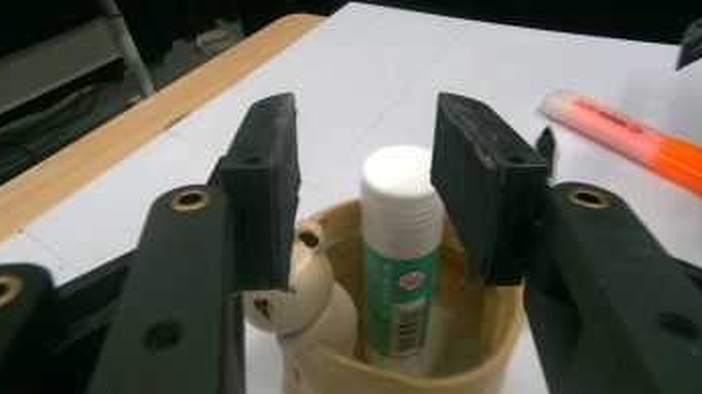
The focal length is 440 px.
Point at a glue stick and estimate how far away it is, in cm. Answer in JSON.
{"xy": [400, 202], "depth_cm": 12.2}
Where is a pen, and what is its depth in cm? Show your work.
Position in the image: (682, 161)
Edge pixels: (634, 159), (649, 128)
Size in pixels = √((649 − 634)² + (159 − 128)²) = 34 px
Real size ≈ 2.1 cm
Distance from the camera = focal length × real size ÷ size in pixels = 440 × 2.1 ÷ 34 = 27.2 cm
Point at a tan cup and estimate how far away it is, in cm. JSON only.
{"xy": [477, 313], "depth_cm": 17.8}
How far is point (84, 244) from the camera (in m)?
0.27
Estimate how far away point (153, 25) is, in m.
2.00
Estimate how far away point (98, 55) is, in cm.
156.8
